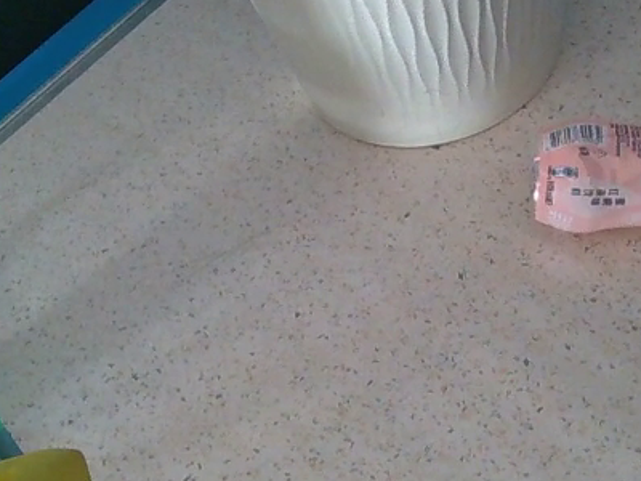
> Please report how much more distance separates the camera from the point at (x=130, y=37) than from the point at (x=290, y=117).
0.130 m
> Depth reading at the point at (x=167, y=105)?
0.590 m
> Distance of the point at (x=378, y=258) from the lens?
0.437 m
